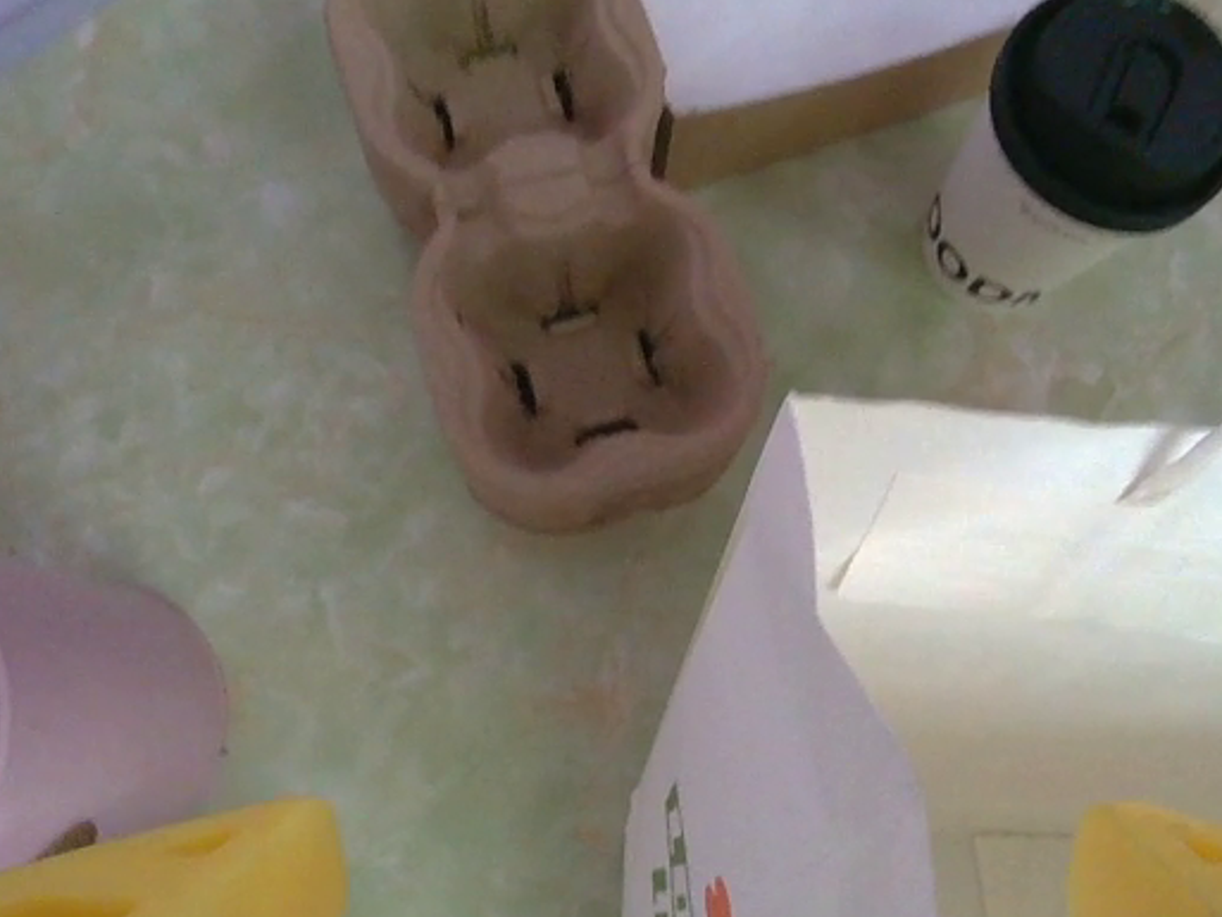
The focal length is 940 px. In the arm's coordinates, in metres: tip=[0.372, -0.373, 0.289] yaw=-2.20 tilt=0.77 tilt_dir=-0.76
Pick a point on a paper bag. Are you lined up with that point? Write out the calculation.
Paper bag: at (1051, 639)
Going straight down, the gripper lands at: (614, 746)
Offset right in the picture ≈ 0.082 m
Offset up in the picture ≈ 0.025 m
Picture right, in the arm's axes = (cos(yaw), sin(yaw)) = (cos(-2.20), sin(-2.20)) = (-0.589, -0.808)
Picture up, in the arm's axes = (-sin(yaw), cos(yaw)) = (0.808, -0.589)
Move = offset right · picture right + offset up · picture up = 0.082 · (-0.589, -0.808) + 0.025 · (0.808, -0.589) = (-0.028, -0.081) m
New position = tip + move = (0.372, -0.373) + (-0.028, -0.081) = (0.344, -0.454) m
Length of the move = √((-0.028)² + (-0.081)²) = 0.086 m
Lined up (within 0.02 m)? 0.086 ≥ 0.02, so no
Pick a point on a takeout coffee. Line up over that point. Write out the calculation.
Takeout coffee: at (1092, 146)
Going straight down, the gripper lands at: (614, 746)
Offset right in the picture ≈ 0.140 m
Offset up in the picture ≈ 0.187 m
Picture right, in the arm's axes = (cos(yaw), sin(yaw)) = (cos(-2.20), sin(-2.20)) = (-0.589, -0.808)
Picture up, in the arm's axes = (-sin(yaw), cos(yaw)) = (0.808, -0.589)
Move = offset right · picture right + offset up · picture up = 0.140 · (-0.589, -0.808) + 0.187 · (0.808, -0.589) = (0.069, -0.223) m
New position = tip + move = (0.372, -0.373) + (0.069, -0.223) = (0.441, -0.596) m
Length of the move = √(0.069² + (-0.223)²) = 0.233 m
Already lined up (within 0.02 m)? 0.233 ≥ 0.02, so no
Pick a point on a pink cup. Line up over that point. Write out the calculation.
Pink cup: at (51, 722)
Going straight down, the gripper lands at: (614, 746)
Offset right in the picture ≈ -0.142 m
Offset up in the picture ≈ 0.005 m
Picture right, in the arm's axes = (cos(yaw), sin(yaw)) = (cos(-2.20), sin(-2.20)) = (-0.589, -0.808)
Picture up, in the arm's axes = (-sin(yaw), cos(yaw)) = (0.808, -0.589)
Move = offset right · picture right + offset up · picture up = -0.142 · (-0.589, -0.808) + 0.005 · (0.808, -0.589) = (0.088, 0.112) m
New position = tip + move = (0.372, -0.373) + (0.088, 0.112) = (0.460, -0.261) m
Length of the move = √(0.088² + 0.112²) = 0.142 m
Already lined up (within 0.02 m)? 0.142 ≥ 0.02, so no
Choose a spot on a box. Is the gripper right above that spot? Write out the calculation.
Box: at (851, 110)
Going straight down, the gripper lands at: (614, 746)
Offset right in the picture ≈ 0.090 m
Offset up in the picture ≈ 0.262 m
Picture right, in the arm's axes = (cos(yaw), sin(yaw)) = (cos(-2.20), sin(-2.20)) = (-0.589, -0.808)
Picture up, in the arm's axes = (-sin(yaw), cos(yaw)) = (0.808, -0.589)
Move = offset right · picture right + offset up · picture up = 0.090 · (-0.589, -0.808) + 0.262 · (0.808, -0.589) = (0.159, -0.227) m
New position = tip + move = (0.372, -0.373) + (0.159, -0.227) = (0.531, -0.600) m
Length of the move = √(0.159² + (-0.227)²) = 0.277 m
Lined up (within 0.02 m)? 0.277 ≥ 0.02, so no
